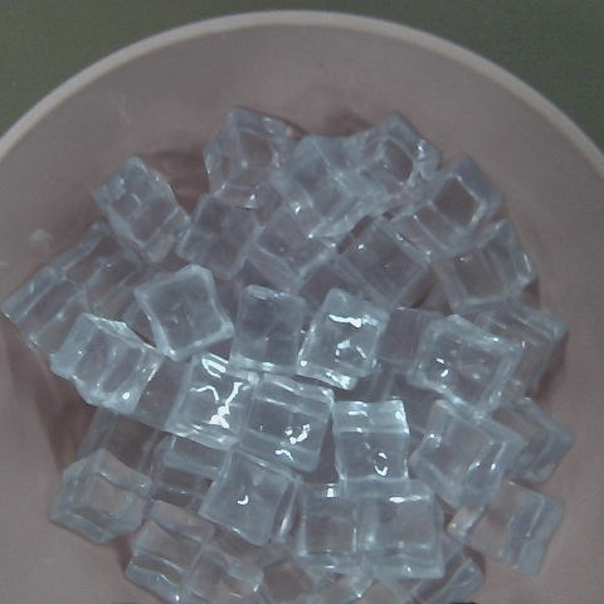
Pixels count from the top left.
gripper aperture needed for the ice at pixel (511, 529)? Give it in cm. The ice at pixel (511, 529): about 2.4 centimetres.
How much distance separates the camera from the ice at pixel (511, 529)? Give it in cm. It's 17.6 centimetres away.
